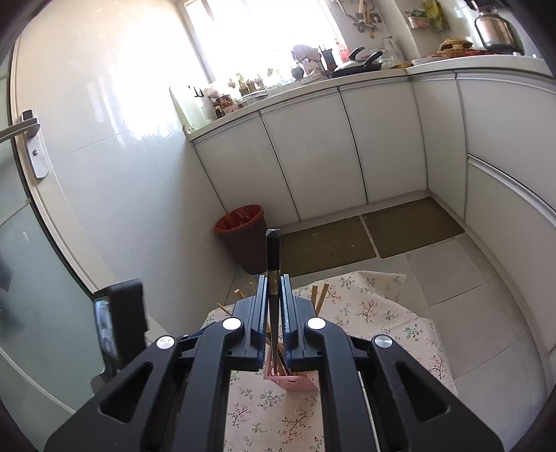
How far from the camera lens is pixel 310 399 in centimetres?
30.4

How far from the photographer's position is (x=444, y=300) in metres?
0.559

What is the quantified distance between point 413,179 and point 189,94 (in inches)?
55.83

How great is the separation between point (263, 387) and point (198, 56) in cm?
203.8

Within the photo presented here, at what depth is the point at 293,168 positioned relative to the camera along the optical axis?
1061mm

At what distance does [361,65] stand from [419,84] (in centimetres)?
32.3

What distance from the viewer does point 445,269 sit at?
0.655 meters

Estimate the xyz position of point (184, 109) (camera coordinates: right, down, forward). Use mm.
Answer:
(-494, -666, 970)

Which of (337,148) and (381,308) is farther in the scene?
(337,148)

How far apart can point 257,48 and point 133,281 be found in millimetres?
1764

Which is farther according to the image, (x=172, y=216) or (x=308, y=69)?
(x=308, y=69)

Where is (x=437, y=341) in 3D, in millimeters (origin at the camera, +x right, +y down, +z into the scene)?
(339, 231, 302)

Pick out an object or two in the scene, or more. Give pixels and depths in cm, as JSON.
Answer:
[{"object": "holder", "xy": [295, 381], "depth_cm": 29.4}]

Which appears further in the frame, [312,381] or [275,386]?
[275,386]

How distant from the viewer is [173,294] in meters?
0.702

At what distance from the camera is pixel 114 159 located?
0.547 meters

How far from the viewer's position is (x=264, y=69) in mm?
1264

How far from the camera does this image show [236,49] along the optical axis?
1.203 metres
